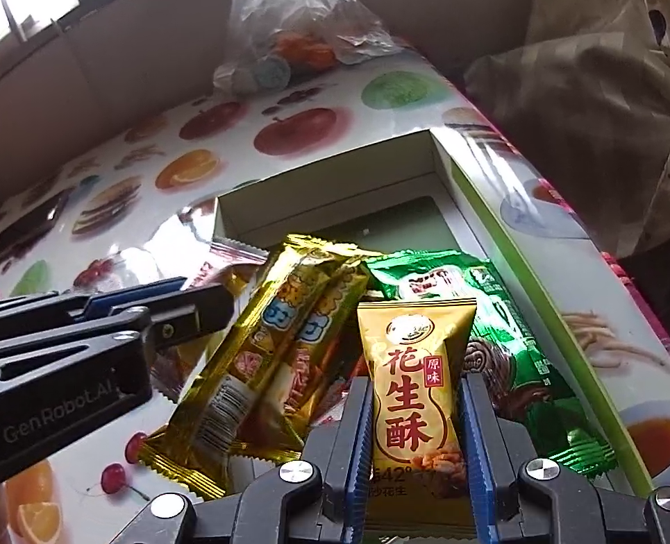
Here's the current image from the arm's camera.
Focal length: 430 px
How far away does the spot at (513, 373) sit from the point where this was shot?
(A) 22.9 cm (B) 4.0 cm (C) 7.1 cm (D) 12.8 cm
(D)
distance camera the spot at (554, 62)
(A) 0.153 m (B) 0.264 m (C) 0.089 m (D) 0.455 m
(D)
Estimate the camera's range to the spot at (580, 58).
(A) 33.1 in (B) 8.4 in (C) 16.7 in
(C)
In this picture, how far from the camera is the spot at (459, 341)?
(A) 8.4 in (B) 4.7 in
(B)
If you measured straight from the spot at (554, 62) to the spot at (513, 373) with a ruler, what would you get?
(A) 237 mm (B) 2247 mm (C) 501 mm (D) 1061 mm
(C)
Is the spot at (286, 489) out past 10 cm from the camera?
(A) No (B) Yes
(A)
